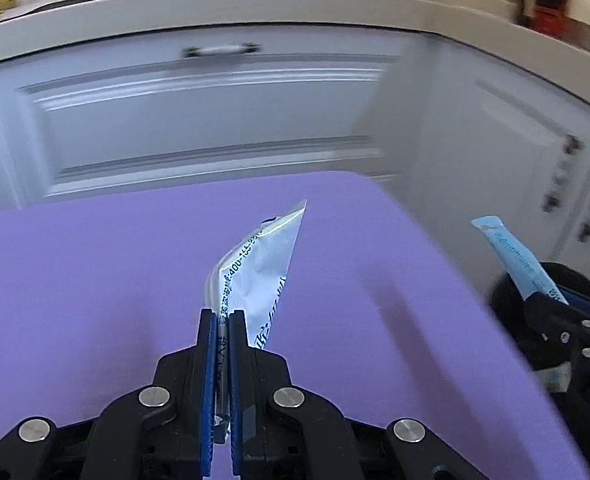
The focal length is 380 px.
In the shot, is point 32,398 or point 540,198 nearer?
point 32,398

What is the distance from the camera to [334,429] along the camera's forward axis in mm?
67

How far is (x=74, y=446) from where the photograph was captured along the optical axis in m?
0.058

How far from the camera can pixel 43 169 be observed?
1.832 ft

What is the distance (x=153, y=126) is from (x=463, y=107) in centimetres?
55.1

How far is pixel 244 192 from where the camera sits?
0.347 m

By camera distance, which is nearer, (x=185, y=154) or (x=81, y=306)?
(x=81, y=306)

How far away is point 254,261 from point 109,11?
0.503m

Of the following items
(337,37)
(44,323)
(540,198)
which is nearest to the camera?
(44,323)

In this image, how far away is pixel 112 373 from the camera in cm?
19.1

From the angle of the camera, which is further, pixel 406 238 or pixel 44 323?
pixel 406 238

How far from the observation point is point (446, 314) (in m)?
0.248

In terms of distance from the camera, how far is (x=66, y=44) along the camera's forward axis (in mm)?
440

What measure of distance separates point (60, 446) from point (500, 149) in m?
0.670

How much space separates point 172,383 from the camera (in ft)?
0.270

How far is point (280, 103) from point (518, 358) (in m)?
0.549

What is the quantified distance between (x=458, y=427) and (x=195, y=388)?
0.169 m

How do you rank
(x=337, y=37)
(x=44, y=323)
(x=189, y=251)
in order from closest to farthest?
(x=44, y=323) < (x=189, y=251) < (x=337, y=37)

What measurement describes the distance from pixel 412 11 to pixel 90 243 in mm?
634

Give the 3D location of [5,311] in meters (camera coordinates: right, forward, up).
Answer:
(-0.199, 0.210, -0.053)

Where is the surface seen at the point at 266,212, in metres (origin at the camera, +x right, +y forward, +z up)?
(-0.024, 0.325, 0.023)

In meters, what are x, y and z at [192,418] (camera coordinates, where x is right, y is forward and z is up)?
(-0.019, 0.070, -0.036)

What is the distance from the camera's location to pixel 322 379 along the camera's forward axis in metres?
0.205
